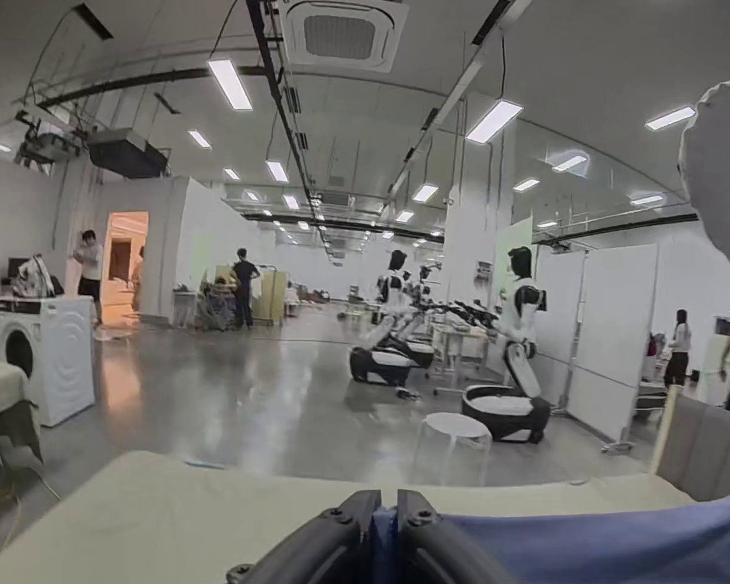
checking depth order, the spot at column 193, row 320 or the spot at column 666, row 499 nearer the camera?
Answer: spot at column 666, row 499
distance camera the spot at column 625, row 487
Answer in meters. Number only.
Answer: 0.85
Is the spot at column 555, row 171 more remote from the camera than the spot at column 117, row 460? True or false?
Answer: True
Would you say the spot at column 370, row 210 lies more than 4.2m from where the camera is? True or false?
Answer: True
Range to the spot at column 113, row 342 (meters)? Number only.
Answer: 4.33
